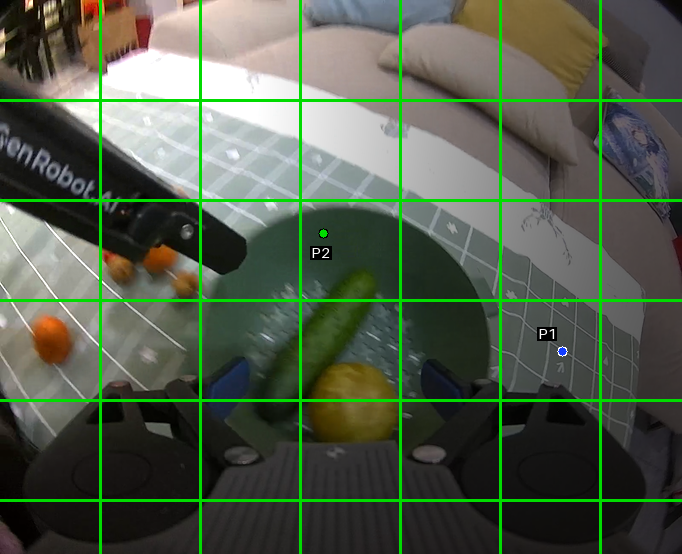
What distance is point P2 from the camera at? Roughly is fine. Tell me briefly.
260 millimetres or so.

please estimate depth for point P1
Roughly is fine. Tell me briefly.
About 311 millimetres from the camera.

